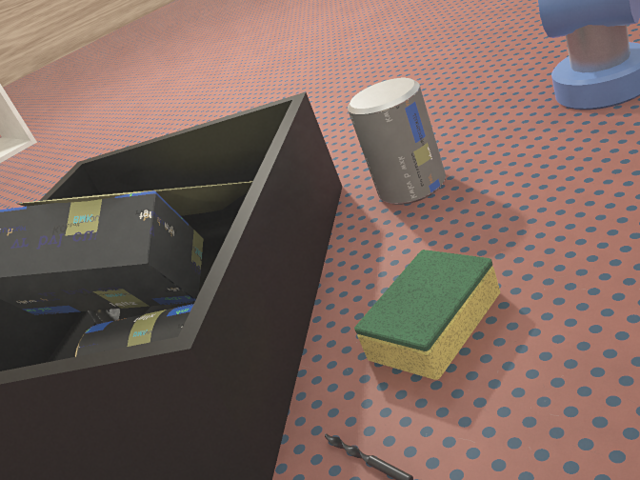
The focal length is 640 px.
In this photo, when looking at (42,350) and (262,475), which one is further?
(42,350)

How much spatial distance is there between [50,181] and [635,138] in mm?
1006

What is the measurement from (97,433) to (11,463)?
0.084m

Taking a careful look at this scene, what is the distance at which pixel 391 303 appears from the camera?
475 millimetres

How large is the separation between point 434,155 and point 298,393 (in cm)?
29.0

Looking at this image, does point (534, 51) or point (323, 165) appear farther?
point (534, 51)

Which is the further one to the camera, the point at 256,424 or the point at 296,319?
the point at 296,319

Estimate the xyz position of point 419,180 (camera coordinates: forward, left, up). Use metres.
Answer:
(0.642, -0.099, 0.059)

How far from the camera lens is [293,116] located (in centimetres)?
63.6

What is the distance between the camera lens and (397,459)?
0.399m

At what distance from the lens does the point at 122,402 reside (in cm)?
39.6

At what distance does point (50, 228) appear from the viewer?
51.3 cm

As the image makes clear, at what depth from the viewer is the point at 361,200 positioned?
27.66 inches

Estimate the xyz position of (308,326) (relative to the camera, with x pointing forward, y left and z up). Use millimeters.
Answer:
(544, 10, -73)

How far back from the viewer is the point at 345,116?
36.96 inches

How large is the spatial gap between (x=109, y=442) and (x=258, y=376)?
105mm

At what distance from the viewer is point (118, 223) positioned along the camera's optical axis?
0.499 meters

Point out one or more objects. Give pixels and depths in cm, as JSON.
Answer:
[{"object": "can", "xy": [397, 141], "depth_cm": 62.0}, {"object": "sponge", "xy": [429, 312], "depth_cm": 45.1}, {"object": "box", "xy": [86, 255], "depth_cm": 49.5}]
